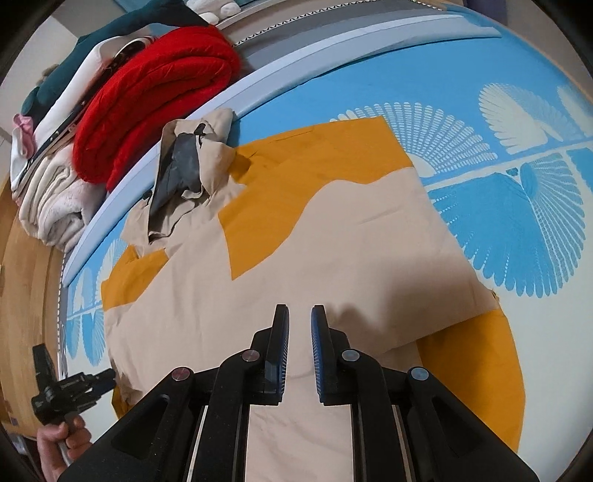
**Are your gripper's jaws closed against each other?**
No, there is a gap between them.

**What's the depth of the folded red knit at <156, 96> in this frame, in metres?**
0.368 metres.

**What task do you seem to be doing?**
Handling or folding laundry

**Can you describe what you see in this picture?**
A beige and mustard-yellow piece of fabric lies spread on a blue and white patterned surface, with a pile of folded textiles behind it and black gripper jaws in front.

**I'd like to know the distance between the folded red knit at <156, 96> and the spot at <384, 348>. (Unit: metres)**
0.630 metres.

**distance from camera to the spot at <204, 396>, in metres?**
0.065 metres.

